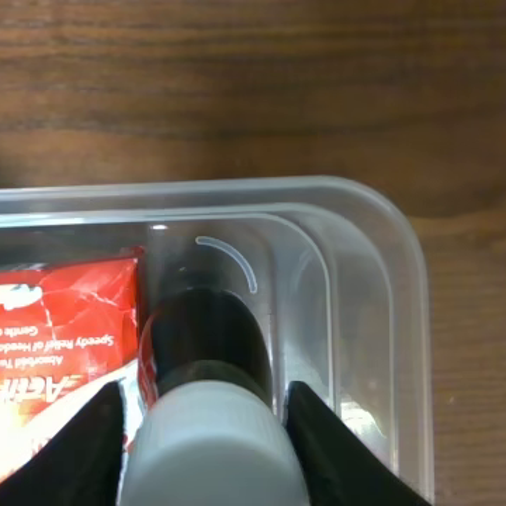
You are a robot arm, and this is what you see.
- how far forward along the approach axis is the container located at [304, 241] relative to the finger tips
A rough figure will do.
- ~91 mm.
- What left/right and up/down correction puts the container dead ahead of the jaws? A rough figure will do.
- Right 38 mm and up 1 mm.
